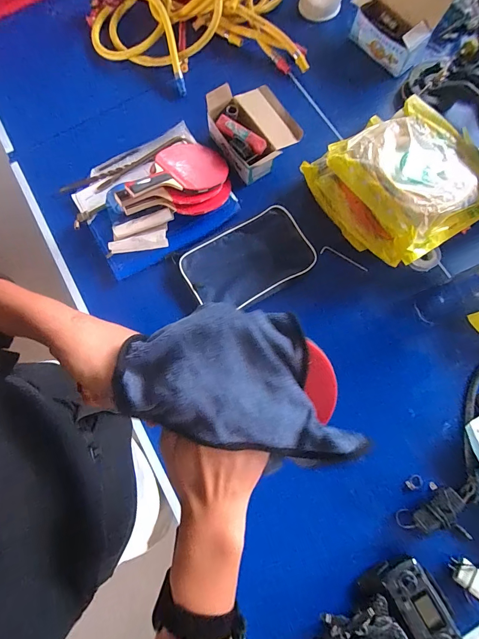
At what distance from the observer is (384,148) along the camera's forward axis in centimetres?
64.9

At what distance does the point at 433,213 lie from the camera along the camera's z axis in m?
0.63

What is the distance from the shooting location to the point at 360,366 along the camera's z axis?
74.1 cm

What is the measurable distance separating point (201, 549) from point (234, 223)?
2.055ft

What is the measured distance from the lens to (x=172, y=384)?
27.6 centimetres

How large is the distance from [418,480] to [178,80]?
1045 mm

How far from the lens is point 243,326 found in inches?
11.06

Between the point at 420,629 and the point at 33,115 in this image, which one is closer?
the point at 420,629

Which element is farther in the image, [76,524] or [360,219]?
[360,219]

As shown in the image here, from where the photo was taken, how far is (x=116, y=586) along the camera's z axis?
1.06 meters

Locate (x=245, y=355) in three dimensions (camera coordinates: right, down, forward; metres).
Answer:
(0.004, 0.030, 0.288)

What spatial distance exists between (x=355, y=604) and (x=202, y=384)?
0.60 meters

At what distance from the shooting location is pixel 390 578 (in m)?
0.61

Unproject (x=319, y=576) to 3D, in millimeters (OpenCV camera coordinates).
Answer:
(147, 479, 666)

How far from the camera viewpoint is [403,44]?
30.42 inches

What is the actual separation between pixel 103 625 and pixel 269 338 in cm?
120.7

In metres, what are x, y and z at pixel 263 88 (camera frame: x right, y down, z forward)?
(0.054, -0.538, 0.757)

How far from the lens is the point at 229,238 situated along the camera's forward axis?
743 mm

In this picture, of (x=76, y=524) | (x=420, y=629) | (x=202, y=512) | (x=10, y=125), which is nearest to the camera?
(x=202, y=512)

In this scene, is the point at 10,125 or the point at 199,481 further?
the point at 10,125

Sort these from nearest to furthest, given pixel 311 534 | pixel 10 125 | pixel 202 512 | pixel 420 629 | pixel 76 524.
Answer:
pixel 202 512, pixel 76 524, pixel 420 629, pixel 311 534, pixel 10 125

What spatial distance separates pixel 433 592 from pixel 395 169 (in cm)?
73.9

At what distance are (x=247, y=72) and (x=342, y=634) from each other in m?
1.20
